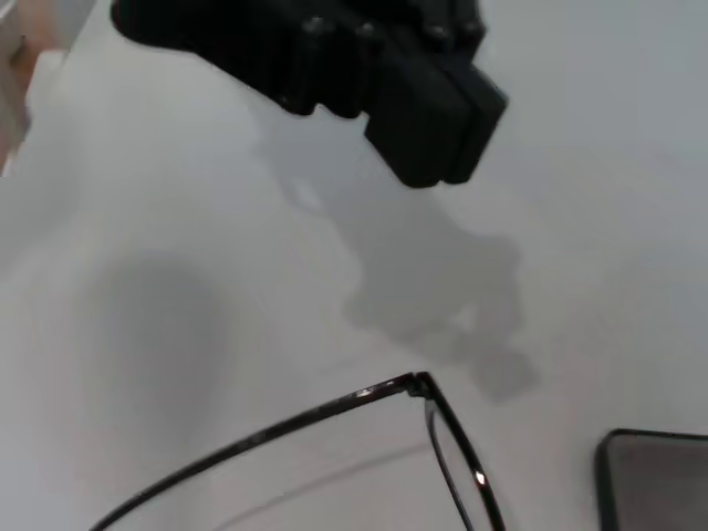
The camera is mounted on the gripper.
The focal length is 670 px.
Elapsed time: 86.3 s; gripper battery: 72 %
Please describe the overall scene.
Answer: The photo shows a pale, smooth surface with a black mechanical gripper entering from the top and casting a shadow. Part of a thin dark-framed pair of eyeglasses is visible at the bottom. A dark-edged grey object with a rounded corner is partly visible at the lower right.
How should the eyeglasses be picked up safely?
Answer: They should be grasped gently by the frame, avoiding contact with the lenses and any bending of the temples.
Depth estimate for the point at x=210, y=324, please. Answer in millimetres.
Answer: 300 millimeters
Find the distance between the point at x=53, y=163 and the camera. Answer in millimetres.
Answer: 336 millimeters
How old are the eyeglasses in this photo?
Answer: The age of the eyeglasses cannot be determined from the photo.
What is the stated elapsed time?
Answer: 86.3 seconds
